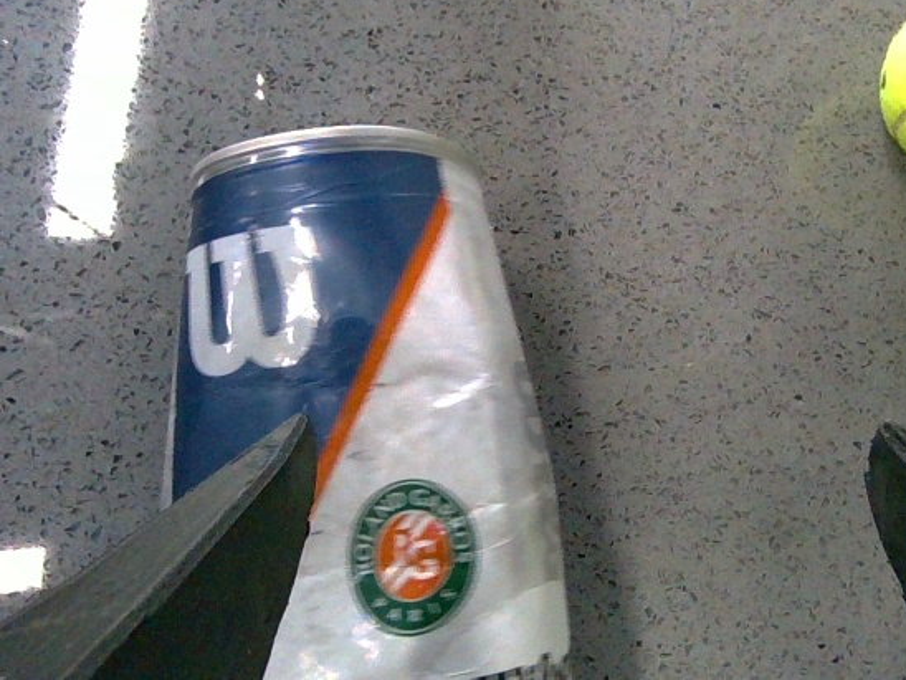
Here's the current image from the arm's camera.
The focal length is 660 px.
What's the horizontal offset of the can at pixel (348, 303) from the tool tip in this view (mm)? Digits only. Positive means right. -47
